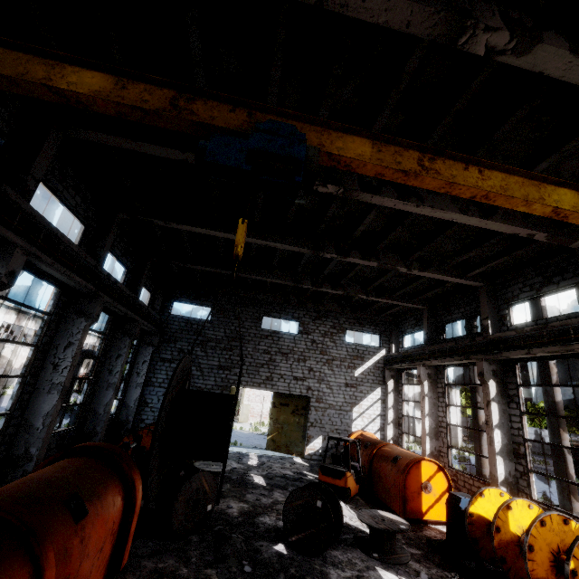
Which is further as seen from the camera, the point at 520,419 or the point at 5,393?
the point at 5,393

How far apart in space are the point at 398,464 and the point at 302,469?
6236mm

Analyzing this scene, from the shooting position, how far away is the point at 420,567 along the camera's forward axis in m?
7.94

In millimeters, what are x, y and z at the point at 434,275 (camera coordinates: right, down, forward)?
(6955, -672, 13867)

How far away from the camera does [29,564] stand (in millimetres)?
3527

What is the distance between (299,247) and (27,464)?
11986 mm

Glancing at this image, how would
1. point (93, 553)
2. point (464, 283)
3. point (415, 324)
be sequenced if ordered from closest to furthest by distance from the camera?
point (93, 553) → point (464, 283) → point (415, 324)

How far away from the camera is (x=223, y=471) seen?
2855 millimetres

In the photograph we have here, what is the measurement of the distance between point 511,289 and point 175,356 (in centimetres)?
1926

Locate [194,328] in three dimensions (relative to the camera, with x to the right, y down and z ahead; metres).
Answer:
(-6.62, 2.73, 20.09)

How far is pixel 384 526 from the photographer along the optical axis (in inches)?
331

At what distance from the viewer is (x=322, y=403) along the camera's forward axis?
20.0 m

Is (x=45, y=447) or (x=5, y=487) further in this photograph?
(x=45, y=447)

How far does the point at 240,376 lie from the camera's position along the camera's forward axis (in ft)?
11.0

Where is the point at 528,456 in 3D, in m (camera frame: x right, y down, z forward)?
(9.29, 6.48, 11.23)

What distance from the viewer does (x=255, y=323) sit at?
20938 mm

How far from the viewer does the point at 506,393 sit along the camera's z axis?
12508 mm

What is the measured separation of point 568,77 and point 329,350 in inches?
715

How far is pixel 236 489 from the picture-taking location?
11.9m

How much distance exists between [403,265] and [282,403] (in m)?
13.1

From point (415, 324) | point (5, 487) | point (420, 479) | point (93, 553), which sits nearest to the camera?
point (5, 487)

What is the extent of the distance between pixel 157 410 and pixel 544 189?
67.7 feet
